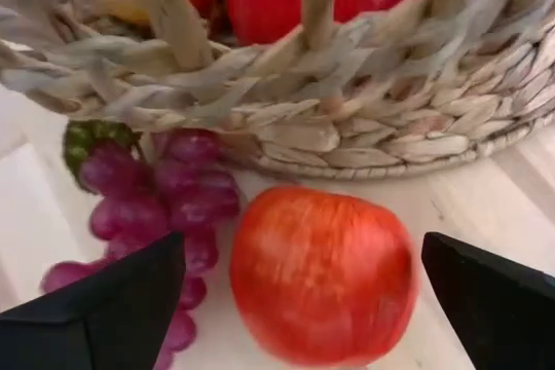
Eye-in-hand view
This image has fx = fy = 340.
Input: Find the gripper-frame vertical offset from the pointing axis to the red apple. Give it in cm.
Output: 0.6 cm down.
